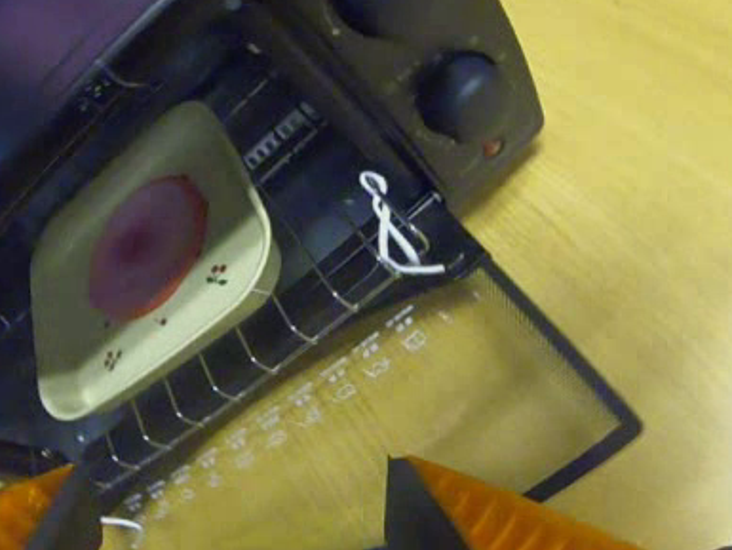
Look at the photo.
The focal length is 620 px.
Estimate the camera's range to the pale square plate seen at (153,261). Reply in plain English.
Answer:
Relative to the camera, the pale square plate seen at (153,261) sits at a depth of 10.6 inches.
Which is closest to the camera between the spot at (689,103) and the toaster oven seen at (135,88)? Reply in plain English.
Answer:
Of the two, the spot at (689,103) and the toaster oven seen at (135,88), the one nearest the camera is the toaster oven seen at (135,88).
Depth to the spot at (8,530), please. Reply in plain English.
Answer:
In camera coordinates, the spot at (8,530) has a depth of 4.0 inches.
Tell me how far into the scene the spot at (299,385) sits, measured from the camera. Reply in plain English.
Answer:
The depth of the spot at (299,385) is 12.0 inches.
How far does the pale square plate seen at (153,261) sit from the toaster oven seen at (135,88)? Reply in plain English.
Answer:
Measured point to point, the toaster oven seen at (135,88) and the pale square plate seen at (153,261) are 5.1 inches apart.
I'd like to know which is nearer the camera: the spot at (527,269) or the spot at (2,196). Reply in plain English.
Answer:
Between the spot at (527,269) and the spot at (2,196), the lens is nearest to the spot at (2,196).
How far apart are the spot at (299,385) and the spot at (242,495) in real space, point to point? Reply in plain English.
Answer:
The estimated distance from the spot at (242,495) to the spot at (299,385) is 2.8 inches.
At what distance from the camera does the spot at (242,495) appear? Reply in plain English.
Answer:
Relative to the camera, the spot at (242,495) sits at a depth of 11.3 inches.
